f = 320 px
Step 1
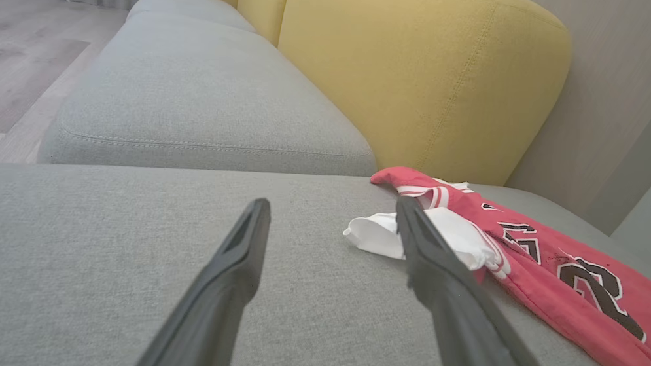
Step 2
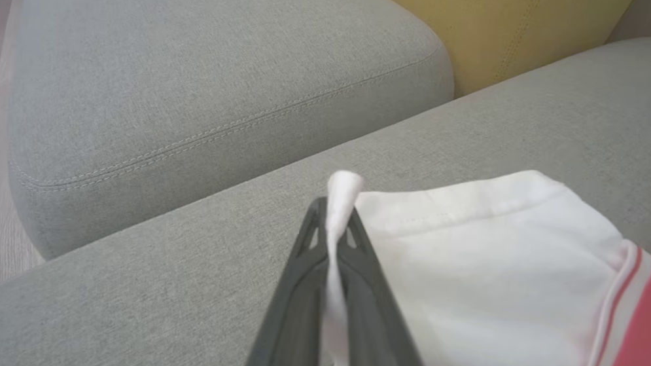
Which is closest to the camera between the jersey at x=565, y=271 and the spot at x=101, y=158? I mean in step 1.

jersey at x=565, y=271

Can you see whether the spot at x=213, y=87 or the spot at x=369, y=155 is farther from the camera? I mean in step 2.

spot at x=213, y=87

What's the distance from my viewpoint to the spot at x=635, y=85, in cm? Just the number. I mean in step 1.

55.2

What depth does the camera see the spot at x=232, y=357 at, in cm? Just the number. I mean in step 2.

15.2

